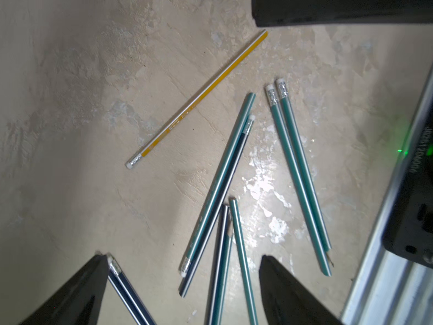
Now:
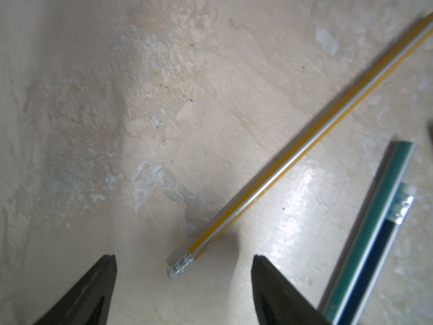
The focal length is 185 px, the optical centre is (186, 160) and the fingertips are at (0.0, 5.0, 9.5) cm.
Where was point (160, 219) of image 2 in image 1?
[123, 135]
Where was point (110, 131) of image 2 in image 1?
[96, 81]
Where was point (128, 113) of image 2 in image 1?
[108, 71]
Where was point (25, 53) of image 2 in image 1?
[44, 30]
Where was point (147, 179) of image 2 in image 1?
[117, 110]
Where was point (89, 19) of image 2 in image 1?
[87, 15]
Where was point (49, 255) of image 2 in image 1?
[50, 158]
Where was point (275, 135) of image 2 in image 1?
[189, 87]
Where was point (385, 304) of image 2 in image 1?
[244, 183]
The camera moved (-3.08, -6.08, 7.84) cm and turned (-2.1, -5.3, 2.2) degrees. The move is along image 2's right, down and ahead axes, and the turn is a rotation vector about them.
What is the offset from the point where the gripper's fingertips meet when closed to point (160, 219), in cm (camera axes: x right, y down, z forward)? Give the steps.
Match in image 1: (123, 135)
Lens distortion: small
Without the rotation = (123, 135) rotated by (2.1, 5.3, -2.2) degrees = (140, 131)
Parallax in y = 131 - 219 = -88 px
Pixels from centre = 131 - 160 = -29 px
Depth = (focal length * move down - pixels from centre * move ahead) / parallax = (185 * (-6.08) - (-29) * 7.84) / (-88) = (-1124.8 - (-227.36)) / (-88) = -897.44 / (-88) = 10.2 cm
Right of the camera: about -1.4 cm
Down from the camera: about 3.0 cm
Offset = (right, down, depth) - fingertips = (-1.4, 3.0, 10.2) - (0.0, 5.0, 9.5) = (-1.4, -2.0, 0.7) cm
Would the fingertips close on that exact spot? maybe
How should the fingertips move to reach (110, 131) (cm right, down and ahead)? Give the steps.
Match in image 1: (96, 81)
Lens distortion: small, but non-square pixels can throw off triangulation
Depth: about 10.9 cm
Right of the camera = (x - centre x) * depth / focal length = (110 - 186) * 10.9 / 185 = -4.5 cm
Down from the camera = (y - centre y) * depth / focal length = (131 - 160) * 10.9 / 185 = -1.7 cm
Offset = (right, down, depth) - fingertips = (-4.5, -1.7, 10.9) - (0.0, 5.0, 9.5) = (-4.5, -6.7, 1.4) cm
Would the fingertips close on that exact spot? no
